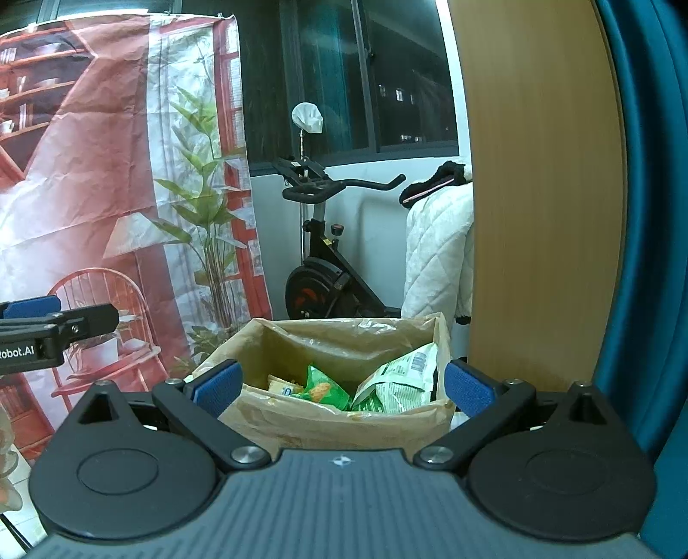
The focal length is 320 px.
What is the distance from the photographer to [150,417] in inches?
2.86

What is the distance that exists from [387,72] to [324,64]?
1.552 feet

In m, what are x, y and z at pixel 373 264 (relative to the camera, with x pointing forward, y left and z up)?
(1.552, -0.159, 0.095)

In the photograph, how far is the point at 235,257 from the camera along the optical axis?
116.3cm

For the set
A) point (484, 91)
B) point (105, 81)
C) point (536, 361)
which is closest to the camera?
point (484, 91)

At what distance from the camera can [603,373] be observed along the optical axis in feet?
1.480

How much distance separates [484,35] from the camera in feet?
1.382

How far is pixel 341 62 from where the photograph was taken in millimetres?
1482

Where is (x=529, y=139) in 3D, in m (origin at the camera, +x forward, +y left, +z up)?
(0.452, -0.333, 0.255)

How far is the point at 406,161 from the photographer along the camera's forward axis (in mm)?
1257

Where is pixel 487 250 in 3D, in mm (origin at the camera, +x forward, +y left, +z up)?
(586, -289, 68)

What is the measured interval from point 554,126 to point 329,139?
145.4 centimetres

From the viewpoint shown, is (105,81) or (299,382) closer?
(299,382)

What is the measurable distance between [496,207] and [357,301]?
0.850m

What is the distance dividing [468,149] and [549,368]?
33.24 inches

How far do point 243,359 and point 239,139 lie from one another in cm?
94.2

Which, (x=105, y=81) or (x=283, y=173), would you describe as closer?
(x=105, y=81)

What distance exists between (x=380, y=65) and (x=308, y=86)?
531mm

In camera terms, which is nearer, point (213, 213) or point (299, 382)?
point (299, 382)

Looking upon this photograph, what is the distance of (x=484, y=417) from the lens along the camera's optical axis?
68mm

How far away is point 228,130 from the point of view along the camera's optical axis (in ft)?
3.403

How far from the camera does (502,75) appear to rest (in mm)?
436

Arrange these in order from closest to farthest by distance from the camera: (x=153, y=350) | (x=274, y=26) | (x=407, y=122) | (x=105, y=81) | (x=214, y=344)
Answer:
(x=105, y=81)
(x=153, y=350)
(x=214, y=344)
(x=407, y=122)
(x=274, y=26)
